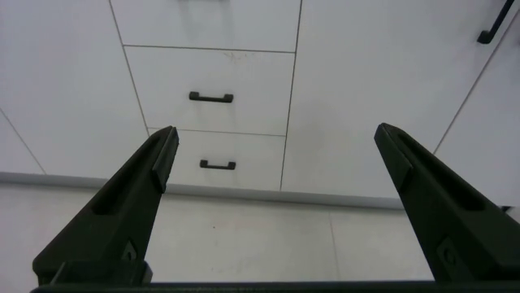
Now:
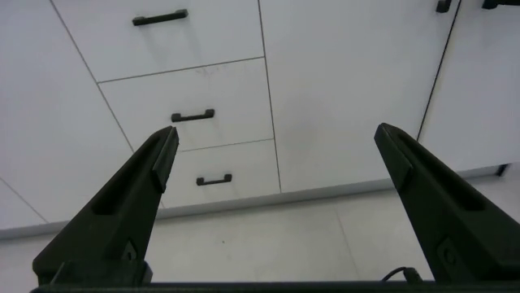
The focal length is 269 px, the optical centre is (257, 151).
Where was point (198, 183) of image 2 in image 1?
[201, 165]
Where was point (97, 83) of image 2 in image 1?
[123, 45]
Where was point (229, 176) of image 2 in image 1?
[233, 164]
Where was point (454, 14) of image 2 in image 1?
[495, 47]
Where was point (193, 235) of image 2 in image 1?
[186, 215]
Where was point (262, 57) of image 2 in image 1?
[293, 52]
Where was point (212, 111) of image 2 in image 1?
[231, 96]
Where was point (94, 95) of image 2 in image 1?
[118, 57]
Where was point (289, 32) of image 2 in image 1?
[325, 33]
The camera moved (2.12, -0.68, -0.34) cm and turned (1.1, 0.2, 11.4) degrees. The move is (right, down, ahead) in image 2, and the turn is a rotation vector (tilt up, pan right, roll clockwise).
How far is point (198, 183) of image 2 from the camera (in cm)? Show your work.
Same point in image 1: (201, 165)
Lens distortion: small
Corrected for the turn = (201, 165) rotated by (-1.1, -0.2, -11.4) degrees = (204, 181)
Disparity in x = 204 - 198 = 6 px, too small to triangulate
Estimated depth ≈ 77.3 cm
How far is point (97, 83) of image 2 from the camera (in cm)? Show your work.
Same point in image 1: (123, 45)
Lens distortion: small
Corrected for the turn = (123, 45) rotated by (-1.1, -0.2, -11.4) degrees = (105, 79)
Disparity in x = 105 - 97 = 8 px, too small to triangulate
Estimated depth ≈ 60.2 cm
